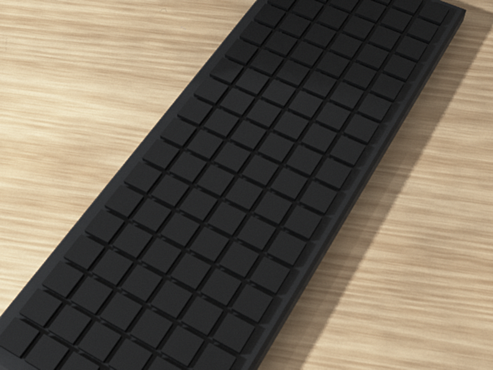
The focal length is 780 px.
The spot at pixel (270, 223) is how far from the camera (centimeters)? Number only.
43.8

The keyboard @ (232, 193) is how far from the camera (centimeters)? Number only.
44.6

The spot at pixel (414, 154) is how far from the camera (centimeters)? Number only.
48.1

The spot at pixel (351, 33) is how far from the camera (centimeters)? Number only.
51.5

